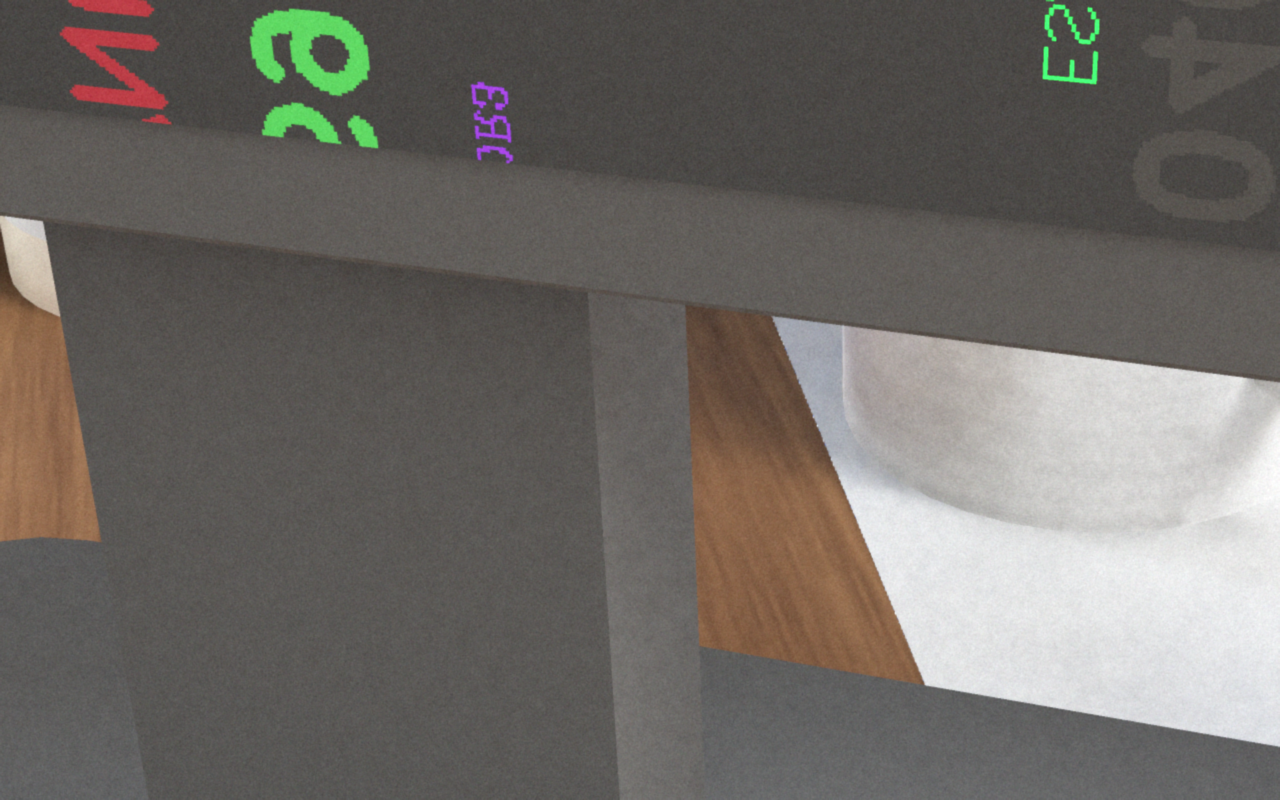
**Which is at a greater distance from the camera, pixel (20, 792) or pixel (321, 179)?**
pixel (20, 792)

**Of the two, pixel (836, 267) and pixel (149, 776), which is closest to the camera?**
pixel (836, 267)

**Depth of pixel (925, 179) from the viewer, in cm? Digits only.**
19.8

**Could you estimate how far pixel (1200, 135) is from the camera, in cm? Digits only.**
18.8

